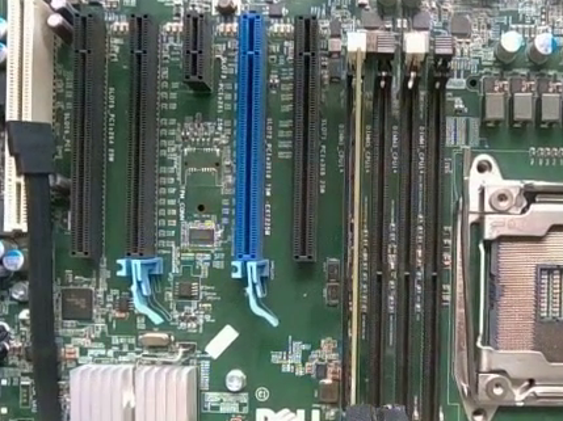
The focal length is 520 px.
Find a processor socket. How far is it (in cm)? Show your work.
Pixel: (554, 259)
Edge pixels: (557, 182), (557, 405)
Apparent span = 405 - 182 = 223 px
Real span ≈ 8.3 cm
Depth = focal length · real span / apparent span = 520 · 8.3 / 223 = 19.4 cm
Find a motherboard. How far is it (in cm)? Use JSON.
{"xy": [360, 161], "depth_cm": 19.3}
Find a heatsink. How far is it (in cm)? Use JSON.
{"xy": [131, 413], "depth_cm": 19.0}
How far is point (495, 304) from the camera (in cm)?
19.3
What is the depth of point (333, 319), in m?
0.196
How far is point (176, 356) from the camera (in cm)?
19.6
